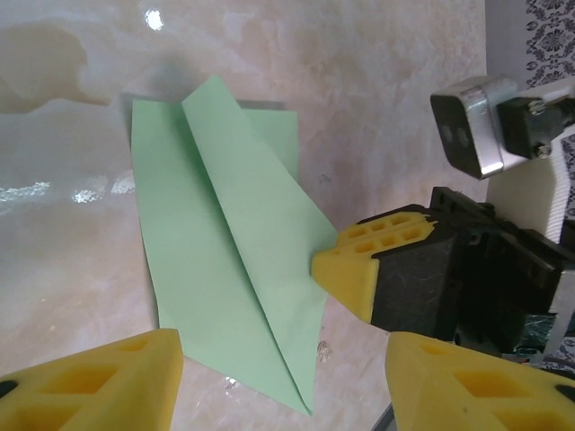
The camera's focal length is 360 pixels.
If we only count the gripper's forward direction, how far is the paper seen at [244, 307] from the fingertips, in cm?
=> approx. 7.7 cm
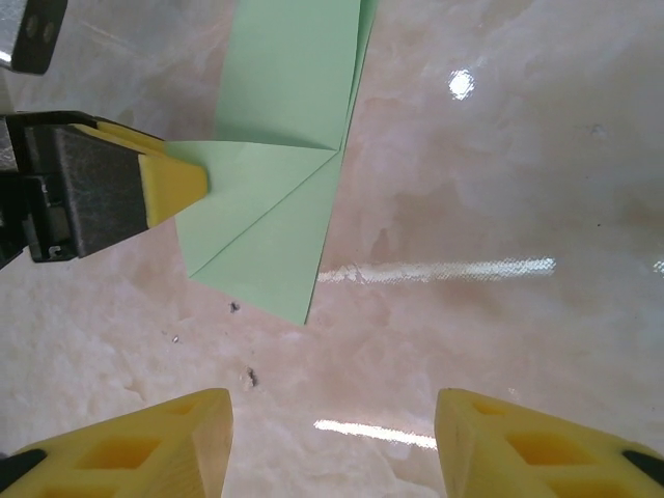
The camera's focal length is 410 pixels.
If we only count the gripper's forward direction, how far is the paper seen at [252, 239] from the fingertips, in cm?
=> approx. 14.5 cm
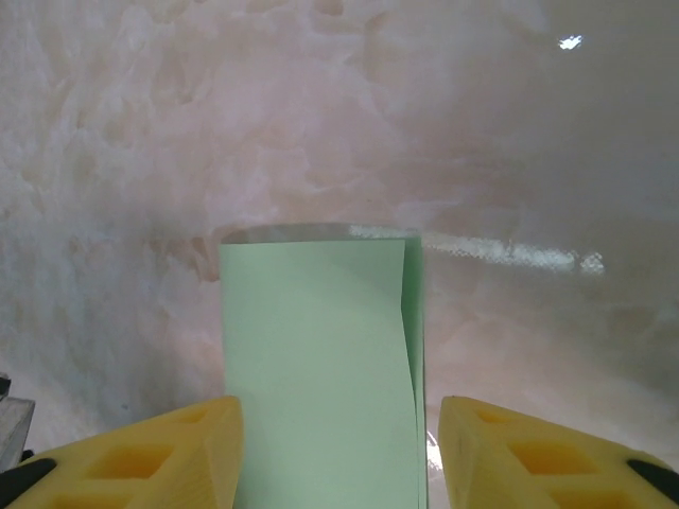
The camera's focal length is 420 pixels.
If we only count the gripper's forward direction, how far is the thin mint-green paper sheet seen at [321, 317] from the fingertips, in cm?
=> approx. 6.4 cm
